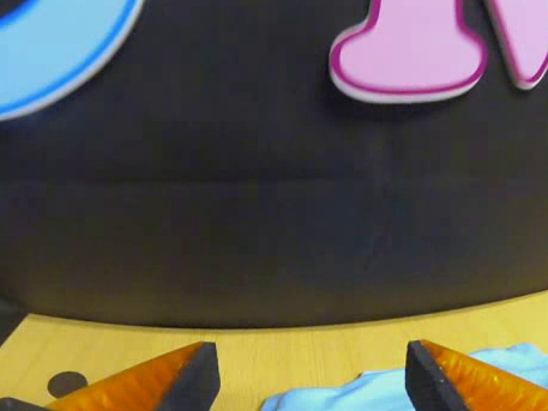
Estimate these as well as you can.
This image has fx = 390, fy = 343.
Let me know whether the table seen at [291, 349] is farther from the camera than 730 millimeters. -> No
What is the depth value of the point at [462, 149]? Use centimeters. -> 26.5 centimeters
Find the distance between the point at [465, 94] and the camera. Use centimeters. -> 23.9 centimeters
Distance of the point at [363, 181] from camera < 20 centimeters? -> No
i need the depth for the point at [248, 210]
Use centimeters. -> 29.2 centimeters
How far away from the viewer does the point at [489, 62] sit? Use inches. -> 8.9 inches
